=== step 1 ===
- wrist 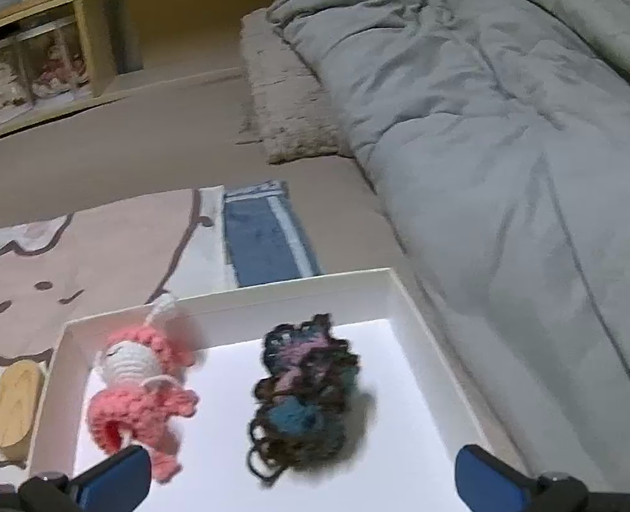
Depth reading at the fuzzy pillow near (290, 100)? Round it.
The camera sees the fuzzy pillow near (290, 100) at a depth of 0.72 meters.

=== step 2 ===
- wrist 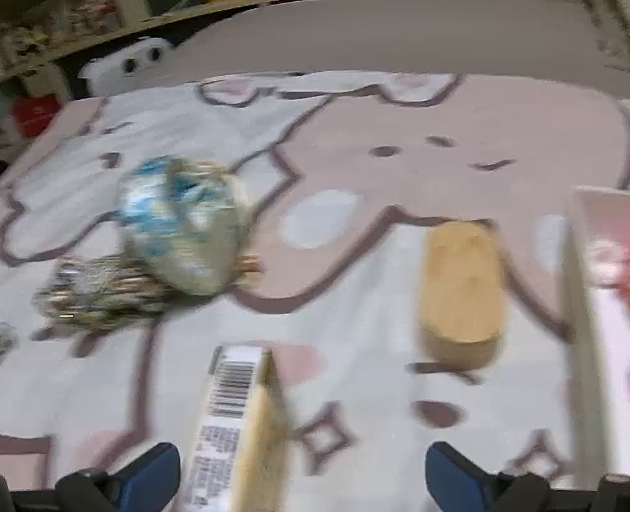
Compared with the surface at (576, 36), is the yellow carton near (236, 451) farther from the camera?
nope

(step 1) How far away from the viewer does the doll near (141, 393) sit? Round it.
The camera sees the doll near (141, 393) at a depth of 0.28 meters.

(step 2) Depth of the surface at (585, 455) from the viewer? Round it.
The surface at (585, 455) is at a depth of 0.16 meters.

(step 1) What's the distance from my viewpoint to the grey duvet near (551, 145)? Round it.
The depth of the grey duvet near (551, 145) is 0.40 meters.

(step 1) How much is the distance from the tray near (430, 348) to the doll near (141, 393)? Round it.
The 3D distance between the tray near (430, 348) and the doll near (141, 393) comes to 0.19 meters.

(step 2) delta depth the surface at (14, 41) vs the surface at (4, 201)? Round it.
Relative to the camera, the surface at (14, 41) is deeper than the surface at (4, 201) by 0.79 meters.

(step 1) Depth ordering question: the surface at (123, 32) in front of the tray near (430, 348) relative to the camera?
nope

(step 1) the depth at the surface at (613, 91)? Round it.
The range from the camera to the surface at (613, 91) is 0.47 meters.

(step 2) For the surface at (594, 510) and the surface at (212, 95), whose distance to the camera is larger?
Given the surface at (594, 510) and the surface at (212, 95), the farther one from the lens is the surface at (212, 95).

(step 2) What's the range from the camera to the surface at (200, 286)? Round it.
The range from the camera to the surface at (200, 286) is 0.27 meters.

